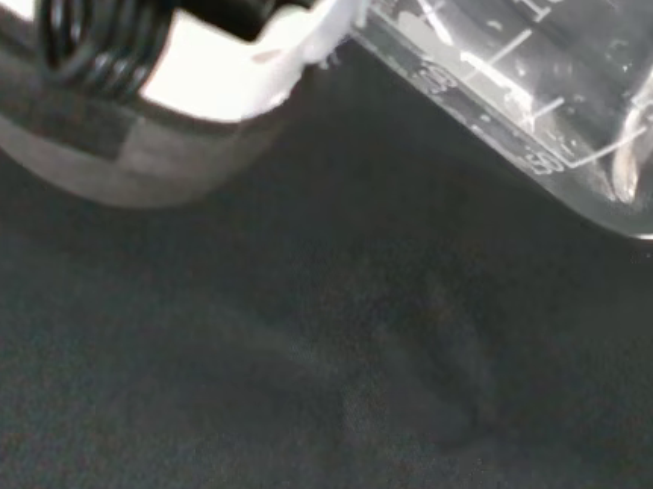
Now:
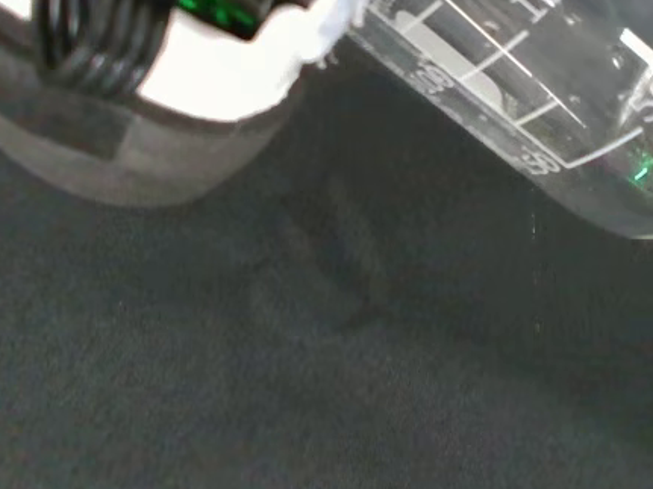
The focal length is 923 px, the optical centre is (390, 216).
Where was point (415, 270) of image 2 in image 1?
[530, 378]
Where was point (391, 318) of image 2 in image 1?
[506, 436]
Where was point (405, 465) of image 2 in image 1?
out of view
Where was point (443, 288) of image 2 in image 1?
[564, 399]
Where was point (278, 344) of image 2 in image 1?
[377, 467]
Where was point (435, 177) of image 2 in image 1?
[545, 273]
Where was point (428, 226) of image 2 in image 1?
[540, 327]
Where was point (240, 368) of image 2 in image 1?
out of view
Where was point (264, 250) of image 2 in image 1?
[358, 359]
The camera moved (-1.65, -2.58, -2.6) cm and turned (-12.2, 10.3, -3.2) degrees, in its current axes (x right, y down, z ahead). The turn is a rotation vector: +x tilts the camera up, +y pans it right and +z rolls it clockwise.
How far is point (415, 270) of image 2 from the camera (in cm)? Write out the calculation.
In image 1: (530, 378)
Lens distortion: small
Without the rotation = (530, 378) rotated by (12.2, -10.3, 3.2) degrees = (358, 182)
Parallax in y = 182 - 270 = -88 px
Pixels from centre = 182 - 216 = -34 px
Depth = (focal length * move down - pixels from centre * move ahead) / parallax = (923 * (-2.58) - (-34) * (-2.6)) / (-88) = (-2381.34 - 88.4) / (-88) = -2469.74 / (-88) = 28.1 cm
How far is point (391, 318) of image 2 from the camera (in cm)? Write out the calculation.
In image 1: (506, 436)
Lens distortion: small
Without the rotation = (506, 436) rotated by (12.2, -10.3, 3.2) degrees = (331, 236)
Parallax in y = 236 - 318 = -82 px
Pixels from centre = 236 - 216 = 20 px
Depth = (focal length * move down - pixels from centre * move ahead) / parallax = (923 * (-2.58) - 20 * (-2.6)) / (-82) = (-2381.34 - (-52)) / (-82) = -2329.34 / (-82) = 28.4 cm
